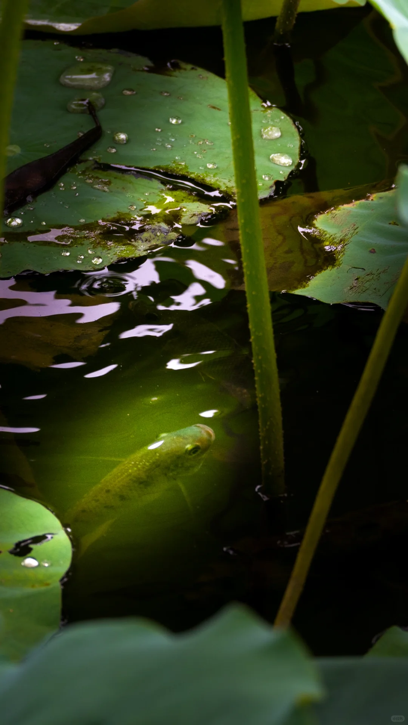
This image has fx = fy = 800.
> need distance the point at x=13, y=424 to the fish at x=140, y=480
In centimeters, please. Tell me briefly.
The point at x=13, y=424 and the fish at x=140, y=480 are 13 centimeters apart.
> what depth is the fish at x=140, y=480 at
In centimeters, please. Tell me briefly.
The fish at x=140, y=480 sits 70 centimeters from the camera.
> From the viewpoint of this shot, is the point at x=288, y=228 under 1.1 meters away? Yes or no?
yes
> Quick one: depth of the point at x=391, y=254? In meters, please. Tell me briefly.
The distance from the camera to the point at x=391, y=254 is 0.84 meters.
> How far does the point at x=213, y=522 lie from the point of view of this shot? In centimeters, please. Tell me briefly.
From where the picture was taken, the point at x=213, y=522 is about 67 centimeters away.
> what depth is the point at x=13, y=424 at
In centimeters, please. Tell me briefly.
Relative to the camera, the point at x=13, y=424 sits at a depth of 73 centimeters.
